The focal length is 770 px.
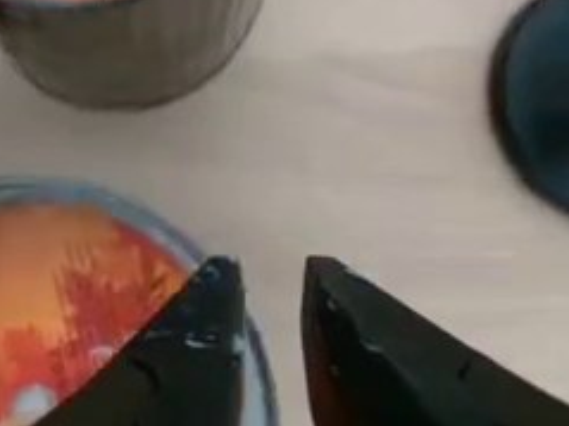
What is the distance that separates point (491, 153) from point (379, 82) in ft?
0.114

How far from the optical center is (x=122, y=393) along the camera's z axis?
0.219 feet

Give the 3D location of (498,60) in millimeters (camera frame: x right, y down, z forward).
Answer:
(56, -41, 210)

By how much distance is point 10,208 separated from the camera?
12.3cm

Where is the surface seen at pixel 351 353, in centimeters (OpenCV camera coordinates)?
(0.7, 1.5, 8.4)

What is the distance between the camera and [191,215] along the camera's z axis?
0.662 feet

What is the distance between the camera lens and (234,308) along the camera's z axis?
3.49 inches

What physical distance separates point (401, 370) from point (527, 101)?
146 mm

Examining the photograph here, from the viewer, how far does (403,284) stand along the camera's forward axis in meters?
0.207

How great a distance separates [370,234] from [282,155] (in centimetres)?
3.1

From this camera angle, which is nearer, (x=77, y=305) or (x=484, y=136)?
(x=77, y=305)

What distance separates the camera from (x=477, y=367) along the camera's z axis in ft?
0.250

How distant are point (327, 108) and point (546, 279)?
72 mm

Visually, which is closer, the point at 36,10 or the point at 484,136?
the point at 36,10

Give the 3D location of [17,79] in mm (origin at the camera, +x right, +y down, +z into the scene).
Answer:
(-71, -36, 199)

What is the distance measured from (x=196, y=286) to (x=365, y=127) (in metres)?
0.123

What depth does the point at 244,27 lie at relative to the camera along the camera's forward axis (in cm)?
18.9

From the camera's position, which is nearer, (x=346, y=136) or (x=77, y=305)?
(x=77, y=305)

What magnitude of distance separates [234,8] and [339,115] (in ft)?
0.185

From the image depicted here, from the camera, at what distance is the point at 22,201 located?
0.123 metres

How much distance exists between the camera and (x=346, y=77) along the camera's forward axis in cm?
20.8
